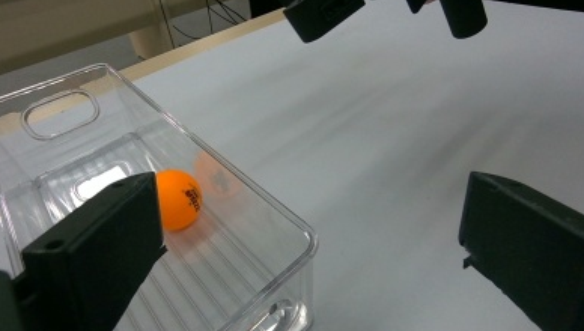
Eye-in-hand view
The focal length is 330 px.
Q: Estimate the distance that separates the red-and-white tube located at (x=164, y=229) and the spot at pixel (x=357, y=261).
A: No red-and-white tube in view, so I can't say.
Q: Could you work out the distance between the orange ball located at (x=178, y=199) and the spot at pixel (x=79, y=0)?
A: 120.9cm
